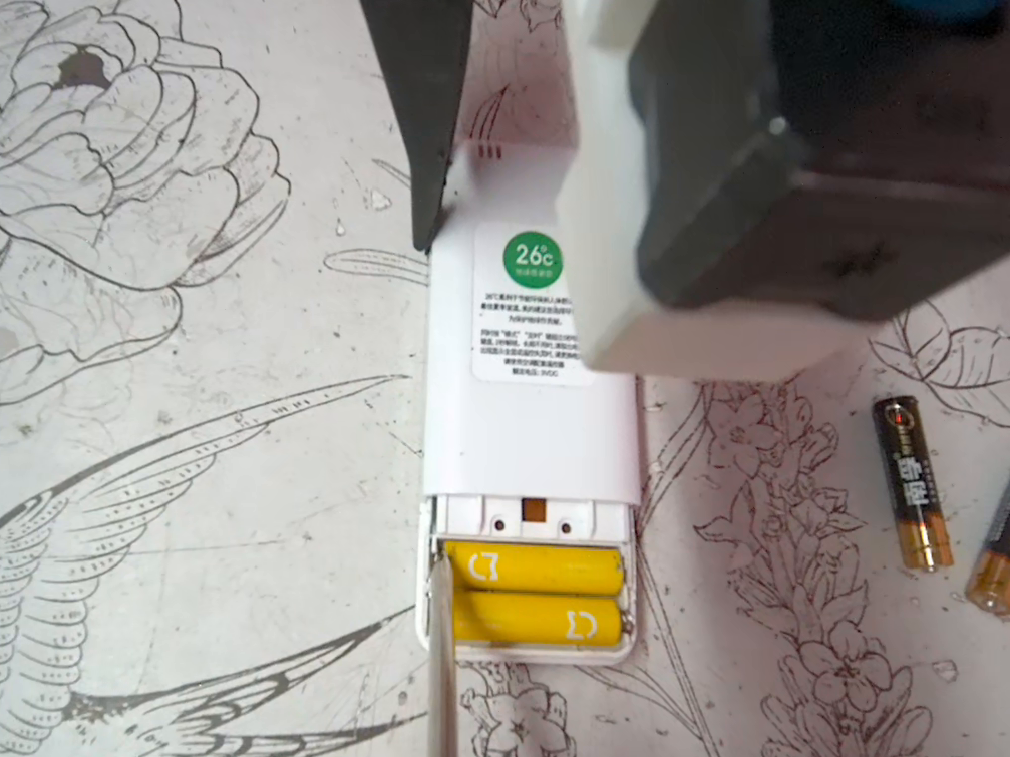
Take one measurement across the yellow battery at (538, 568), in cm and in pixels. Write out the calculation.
True span: about 4.0 cm
Opposite edges: (451, 564), (624, 573)
Span in the image = sqrt((624 - 451)^2 + (573 - 564)^2) = 173 px
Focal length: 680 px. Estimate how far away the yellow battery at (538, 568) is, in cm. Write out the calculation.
Distance from the camera = focal length * true span / span in the image = 680 * 4.0 / 173 = 15.7 cm
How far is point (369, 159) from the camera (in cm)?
20.0
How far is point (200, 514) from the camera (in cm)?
17.2
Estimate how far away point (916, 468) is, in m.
0.178
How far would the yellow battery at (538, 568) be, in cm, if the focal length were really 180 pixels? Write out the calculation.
Distance from the camera = focal length * true span / span in the image = 180 * 4.0 / 173 = 4.2 cm
